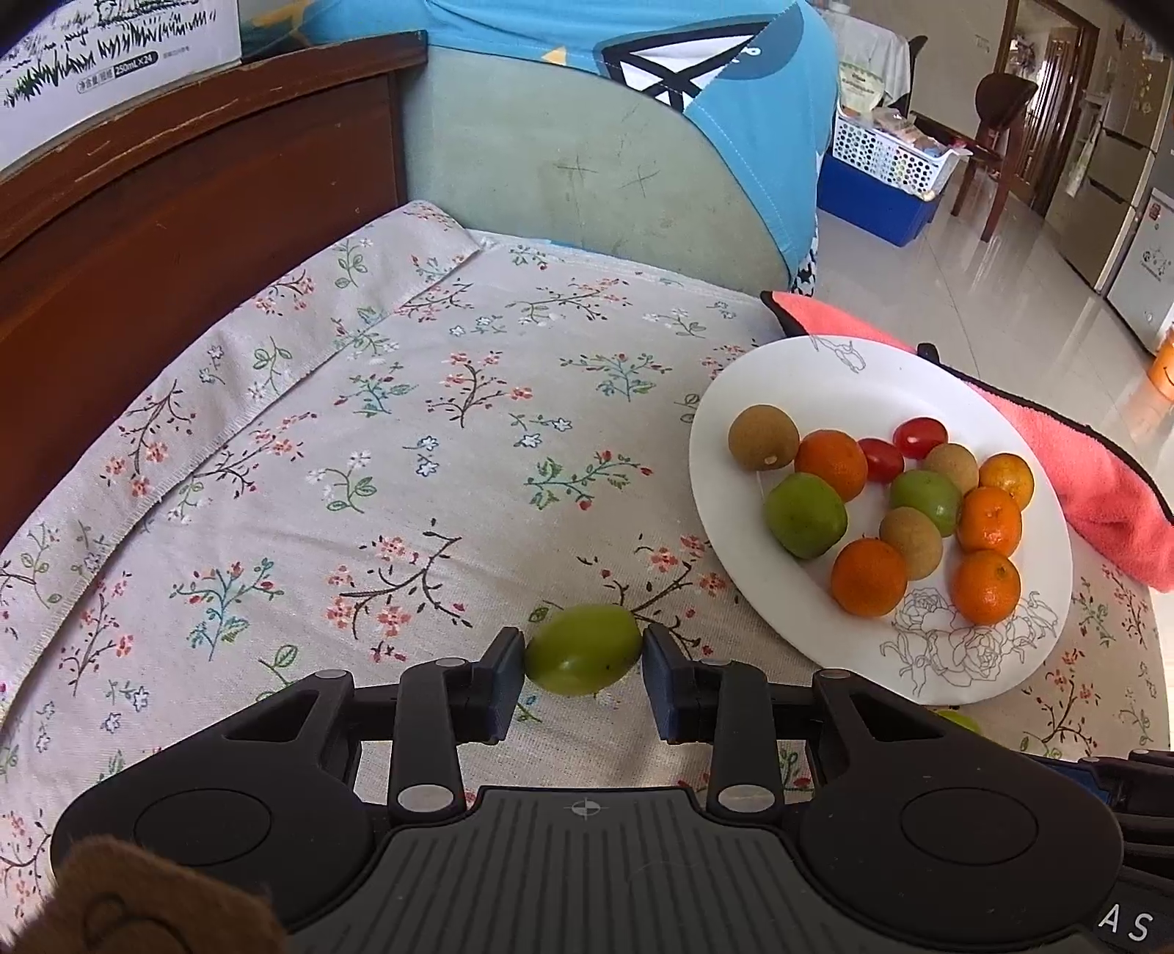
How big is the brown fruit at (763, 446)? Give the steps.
Actual size ≈ 2.7 cm
Edges: (763, 404), (763, 470)
Apparent size = 470 − 404 = 66 px
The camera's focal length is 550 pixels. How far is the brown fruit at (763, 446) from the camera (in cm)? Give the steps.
Distance = focal length × actual size / apparent size = 550 × 2.7 / 66 = 22.5 cm
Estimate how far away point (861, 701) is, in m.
0.09
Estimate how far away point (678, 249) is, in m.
0.36
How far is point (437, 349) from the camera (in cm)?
29.1
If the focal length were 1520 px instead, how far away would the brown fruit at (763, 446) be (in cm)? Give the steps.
Distance = focal length × actual size / apparent size = 1520 × 2.7 / 66 = 62.2 cm
